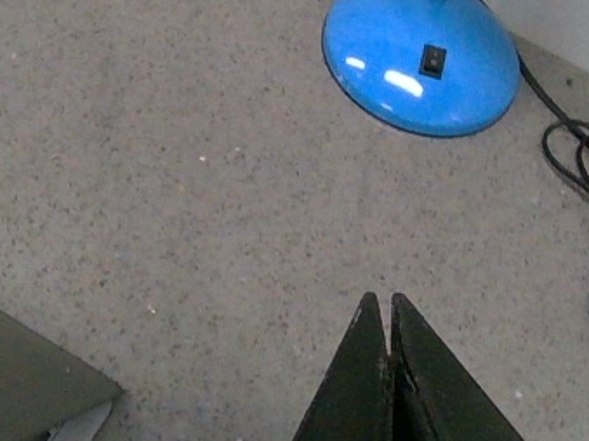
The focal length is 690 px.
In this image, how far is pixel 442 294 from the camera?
0.382 metres

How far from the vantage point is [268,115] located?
422 mm

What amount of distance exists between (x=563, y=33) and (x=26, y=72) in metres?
0.366

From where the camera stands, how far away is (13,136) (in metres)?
0.381

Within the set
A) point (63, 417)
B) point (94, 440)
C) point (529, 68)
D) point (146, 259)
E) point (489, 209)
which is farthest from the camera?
point (529, 68)

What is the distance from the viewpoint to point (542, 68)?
49.0cm

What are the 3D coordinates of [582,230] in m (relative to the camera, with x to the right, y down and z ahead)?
(0.177, 0.006, 0.423)

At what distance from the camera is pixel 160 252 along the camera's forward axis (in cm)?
36.4

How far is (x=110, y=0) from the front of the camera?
0.443 m

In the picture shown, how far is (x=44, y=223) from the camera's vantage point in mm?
359

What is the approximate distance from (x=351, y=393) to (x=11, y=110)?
1.186ft

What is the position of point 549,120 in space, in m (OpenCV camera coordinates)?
(0.174, -0.068, 0.464)

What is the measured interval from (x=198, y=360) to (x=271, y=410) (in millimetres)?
42

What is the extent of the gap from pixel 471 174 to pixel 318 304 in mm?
137

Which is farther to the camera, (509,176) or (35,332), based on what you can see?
(509,176)

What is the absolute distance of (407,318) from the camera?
0.094m

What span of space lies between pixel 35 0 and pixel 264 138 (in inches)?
6.85

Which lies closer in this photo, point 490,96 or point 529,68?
point 490,96

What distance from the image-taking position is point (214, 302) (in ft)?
1.165

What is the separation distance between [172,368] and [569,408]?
20.3 cm

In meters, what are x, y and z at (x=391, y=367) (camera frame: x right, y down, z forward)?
(0.012, 0.018, 0.085)

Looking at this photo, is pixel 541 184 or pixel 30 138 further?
pixel 541 184

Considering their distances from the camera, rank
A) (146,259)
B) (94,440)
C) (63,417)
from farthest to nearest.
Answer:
(146,259)
(94,440)
(63,417)
